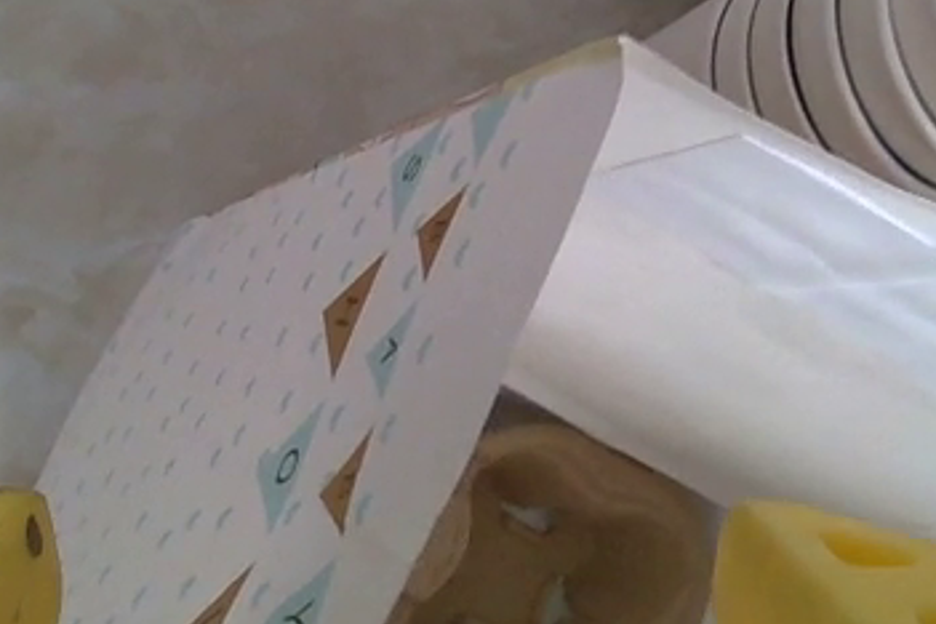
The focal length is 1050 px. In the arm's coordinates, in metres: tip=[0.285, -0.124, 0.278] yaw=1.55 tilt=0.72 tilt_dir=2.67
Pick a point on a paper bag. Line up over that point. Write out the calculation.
Paper bag: pixel (318, 422)
Where the gripper would land: (330, 519)
Offset right in the image ≈ 0.007 m
Offset up in the image ≈ 0.008 m
Image right, in the arm's axes = (cos(yaw), sin(yaw)) = (cos(1.55), sin(1.55)) = (0.021, 1.000)
Image up, in the arm's axes = (-sin(yaw), cos(yaw)) = (-1.000, 0.021)
Move = offset right × image right + offset up × image up = 0.007 × (0.021, 1.000) + 0.008 × (-1.000, 0.021) = (-0.008, 0.007) m
Goal = tip + move = (0.285, -0.124) + (-0.008, 0.007) = (0.277, -0.117) m
Length of the move = √((-0.008)² + 0.007²) = 0.011 m
Lined up before the move (within 0.02 m)? 0.011 < 0.02, so yes
